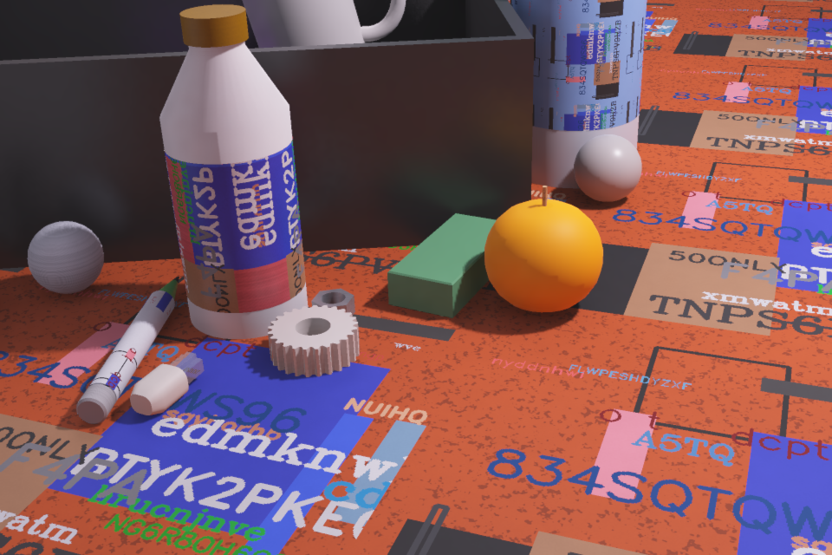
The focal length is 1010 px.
The point at column 289, row 4 vs the gear at column 314, row 341: how much deeper into the scene is the first in centimeters? Leave out the unit. Answer: 15.4
Based on this photo, what's the distance between the box at column 443, row 268 and the ball at column 65, row 257 in centimeters? Leave out the unit. Answer: 20.1
What's the camera depth reading for the box at column 443, row 268 in centimeters? Leave out the unit. Answer: 52.7
Give me the depth of the ball at column 65, row 257. Measure in centimeters. Leave out the unit. Answer: 53.7
Which of the point at column 93, row 206 and the point at column 282, row 209 is the camera farther from? Answer: point at column 93, row 206
is the point at column 192, row 197 closer than 34 centimeters to the camera
Return a boolean. Answer: false
Which lies at a shorter distance from the camera: the point at column 795, row 53 or the point at column 487, row 329? Answer: point at column 487, row 329
